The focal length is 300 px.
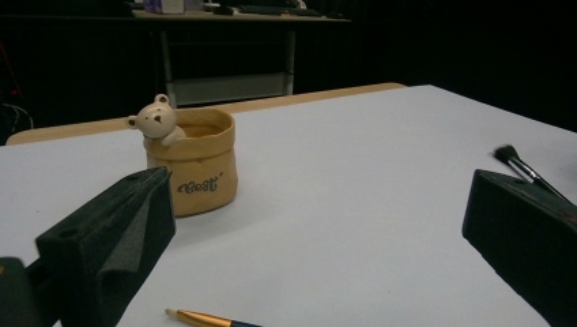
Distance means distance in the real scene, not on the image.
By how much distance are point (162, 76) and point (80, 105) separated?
421 millimetres

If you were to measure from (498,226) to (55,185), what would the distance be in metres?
0.36

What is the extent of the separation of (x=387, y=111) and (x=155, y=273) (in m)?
0.46

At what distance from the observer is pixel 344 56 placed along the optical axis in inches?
69.10

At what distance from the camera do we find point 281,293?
0.21 m

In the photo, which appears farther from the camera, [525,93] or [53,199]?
[525,93]

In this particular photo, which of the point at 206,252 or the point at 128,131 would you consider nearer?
the point at 206,252

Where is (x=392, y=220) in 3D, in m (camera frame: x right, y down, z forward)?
(0.098, 0.053, 0.280)

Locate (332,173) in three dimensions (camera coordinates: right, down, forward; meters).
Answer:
(0.051, 0.011, 0.344)

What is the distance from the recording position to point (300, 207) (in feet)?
0.94

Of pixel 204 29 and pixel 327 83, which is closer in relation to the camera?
pixel 204 29

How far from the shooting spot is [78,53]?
4.476 ft

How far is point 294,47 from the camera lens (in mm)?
1804

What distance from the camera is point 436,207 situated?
30.0 centimetres

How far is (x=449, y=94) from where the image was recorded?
649 mm

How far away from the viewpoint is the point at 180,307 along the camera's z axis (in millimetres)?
193

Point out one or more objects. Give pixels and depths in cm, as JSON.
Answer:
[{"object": "cup", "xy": [193, 164], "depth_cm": 24.0}, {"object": "makeup brush", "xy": [524, 169], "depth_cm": 35.5}]

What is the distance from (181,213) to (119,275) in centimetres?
20.5
